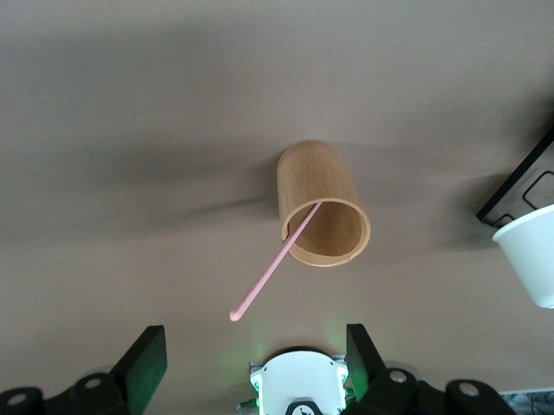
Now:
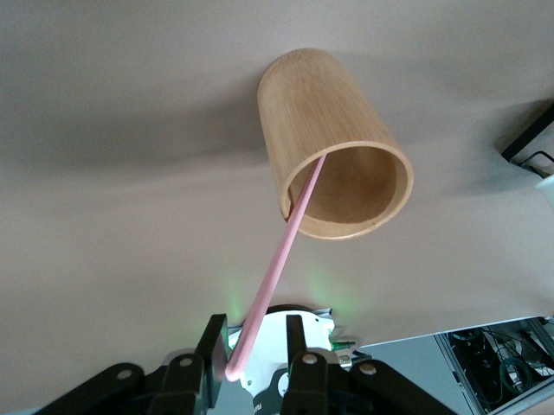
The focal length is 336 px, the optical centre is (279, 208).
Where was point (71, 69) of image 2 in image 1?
[159, 153]
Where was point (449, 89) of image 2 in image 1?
[419, 166]
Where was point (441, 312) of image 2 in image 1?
[458, 371]
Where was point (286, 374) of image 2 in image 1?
[300, 406]
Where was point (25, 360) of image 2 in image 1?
hidden
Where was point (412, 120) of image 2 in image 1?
[393, 188]
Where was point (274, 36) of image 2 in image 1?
[287, 133]
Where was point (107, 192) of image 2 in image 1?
[168, 235]
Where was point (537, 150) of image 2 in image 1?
[504, 213]
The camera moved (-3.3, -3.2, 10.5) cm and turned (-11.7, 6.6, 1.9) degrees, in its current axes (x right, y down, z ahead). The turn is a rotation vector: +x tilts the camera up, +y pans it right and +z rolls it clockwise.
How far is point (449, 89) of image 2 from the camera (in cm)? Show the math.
Same point in image 1: (419, 166)
Lens distortion: small
With the camera's turn undone = (419, 166) rotated by (11.7, -6.6, -1.9) degrees = (378, 93)
Shift in x = 378 - 449 = -71 px
Pixels from centre = 378 - 279 = 99 px
Depth = (focal length × move right - pixels from centre × move ahead) / shift = (336 × (-3.3) - 99 × 10.5) / (-71) = (-1108.8 - 1039.5) / (-71) = -2148.3 / (-71) = 30.3 cm
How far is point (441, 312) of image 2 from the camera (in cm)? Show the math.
Same point in image 1: (458, 371)
Lens distortion: small
With the camera's turn undone = (458, 371) rotated by (11.7, -6.6, -1.9) degrees = (404, 282)
Shift in x = 404 - 441 = -37 px
Pixels from centre = 404 - 279 = 125 px
Depth = (focal length × move right - pixels from centre × move ahead) / shift = (336 × (-3.3) - 125 × 10.5) / (-37) = (-1108.8 - 1312.5) / (-37) = -2421.3 / (-37) = 65.4 cm
